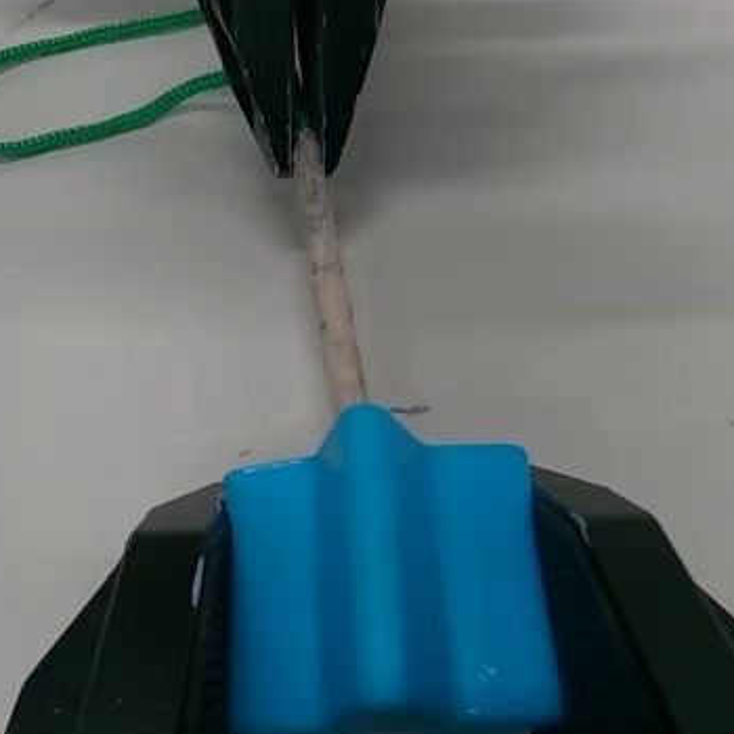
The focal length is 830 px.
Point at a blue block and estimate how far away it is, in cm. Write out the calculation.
Position in the image: (389, 630)
Edge pixels: (234, 592), (537, 571)
Size in the image = √((537 − 234)² + (592 − 571)²) = 304 px
Physical size ≈ 2.8 cm
Distance from the camera = focal length × physical size ÷ size in the image = 830 × 2.8 ÷ 304 = 7.6 cm
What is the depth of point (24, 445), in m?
0.110
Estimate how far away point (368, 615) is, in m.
0.071
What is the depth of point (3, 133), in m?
0.141
